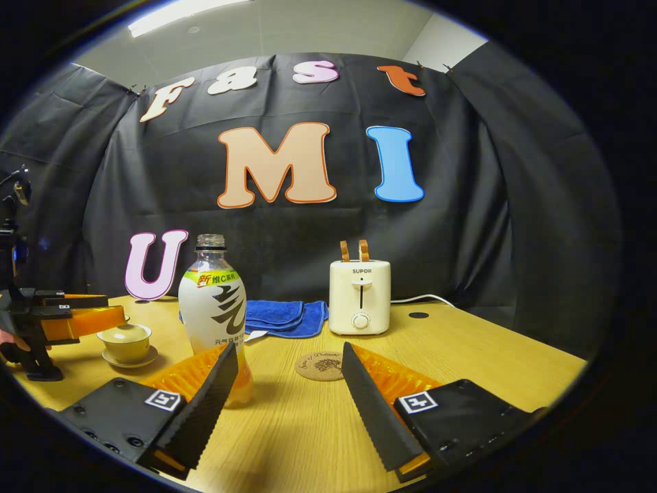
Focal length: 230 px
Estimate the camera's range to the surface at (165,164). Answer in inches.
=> approx. 26.9 inches
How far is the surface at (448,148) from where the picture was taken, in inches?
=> approx. 32.1 inches
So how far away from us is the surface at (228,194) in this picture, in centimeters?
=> approx. 65.1 centimeters
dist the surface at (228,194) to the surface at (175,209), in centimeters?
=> approx. 26.8 centimeters
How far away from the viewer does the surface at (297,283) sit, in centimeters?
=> approx. 73.9 centimeters
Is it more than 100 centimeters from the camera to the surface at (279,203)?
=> no
